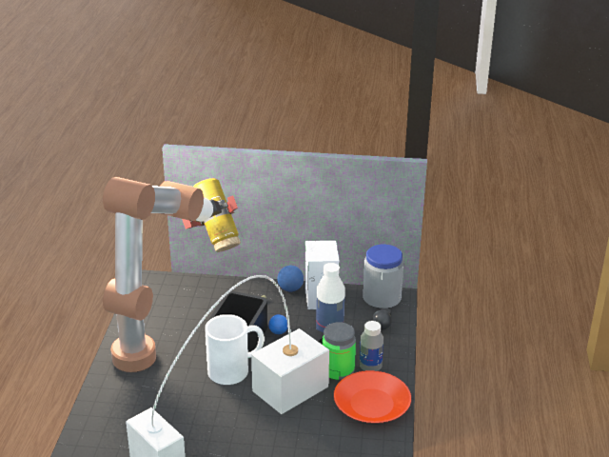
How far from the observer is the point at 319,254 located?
207.7cm

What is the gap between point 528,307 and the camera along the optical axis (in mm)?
3559

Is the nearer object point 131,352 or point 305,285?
point 131,352

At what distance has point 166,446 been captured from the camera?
5.443 ft

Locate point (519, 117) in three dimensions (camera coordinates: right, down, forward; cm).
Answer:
(103.3, -53.4, 485.5)

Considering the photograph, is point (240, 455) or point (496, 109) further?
point (496, 109)

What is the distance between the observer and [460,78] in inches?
206.47

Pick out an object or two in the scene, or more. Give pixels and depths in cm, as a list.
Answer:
- bottle [371,347]: 192.1 cm

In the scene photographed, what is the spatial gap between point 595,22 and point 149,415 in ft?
11.768

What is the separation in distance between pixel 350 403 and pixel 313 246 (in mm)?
376

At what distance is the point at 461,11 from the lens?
5.223 metres

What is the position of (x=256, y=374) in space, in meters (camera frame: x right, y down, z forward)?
(-0.089, 0.270, 1.867)

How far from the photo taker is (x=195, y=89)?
5.103 metres

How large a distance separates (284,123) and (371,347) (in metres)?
2.966

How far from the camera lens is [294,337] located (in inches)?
74.54

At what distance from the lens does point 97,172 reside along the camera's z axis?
4366 mm

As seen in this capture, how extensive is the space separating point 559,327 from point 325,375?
70.04 inches

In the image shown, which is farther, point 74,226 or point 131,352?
point 74,226
